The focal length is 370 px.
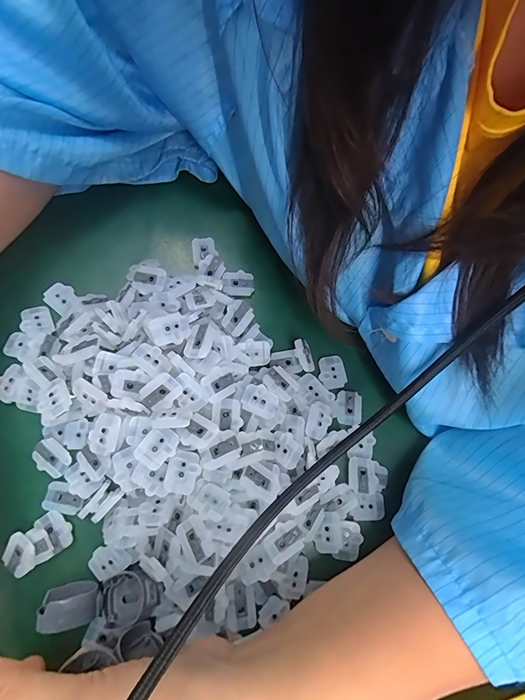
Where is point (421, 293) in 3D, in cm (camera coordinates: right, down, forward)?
(7.5, -2.7, 17.5)

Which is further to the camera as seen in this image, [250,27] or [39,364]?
[39,364]

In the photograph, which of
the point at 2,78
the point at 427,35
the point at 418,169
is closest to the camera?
the point at 427,35

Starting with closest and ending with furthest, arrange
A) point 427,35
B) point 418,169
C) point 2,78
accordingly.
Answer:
point 427,35 < point 418,169 < point 2,78

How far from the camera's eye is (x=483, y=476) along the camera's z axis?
0.206m

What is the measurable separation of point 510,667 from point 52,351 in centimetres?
27.8

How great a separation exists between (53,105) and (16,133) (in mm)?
25

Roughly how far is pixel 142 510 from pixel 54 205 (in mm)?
203

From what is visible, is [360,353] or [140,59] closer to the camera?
[140,59]

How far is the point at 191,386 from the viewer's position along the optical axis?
7.88 inches

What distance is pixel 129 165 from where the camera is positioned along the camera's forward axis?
262mm

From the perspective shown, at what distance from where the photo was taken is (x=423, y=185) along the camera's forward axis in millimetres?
167

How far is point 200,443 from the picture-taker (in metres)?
0.194

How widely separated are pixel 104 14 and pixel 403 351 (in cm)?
22.3

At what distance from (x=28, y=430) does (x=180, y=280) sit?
0.126m

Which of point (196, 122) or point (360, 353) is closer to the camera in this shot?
point (196, 122)

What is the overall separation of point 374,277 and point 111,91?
6.91 inches

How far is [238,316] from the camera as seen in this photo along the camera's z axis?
0.770 feet

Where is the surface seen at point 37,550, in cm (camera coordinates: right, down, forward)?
(-11.8, 10.5, 19.5)

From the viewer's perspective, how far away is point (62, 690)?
13.3 centimetres

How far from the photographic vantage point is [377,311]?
199mm

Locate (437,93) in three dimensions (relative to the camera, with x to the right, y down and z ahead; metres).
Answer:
(0.072, -0.107, 0.154)

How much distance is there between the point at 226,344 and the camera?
21.8 centimetres
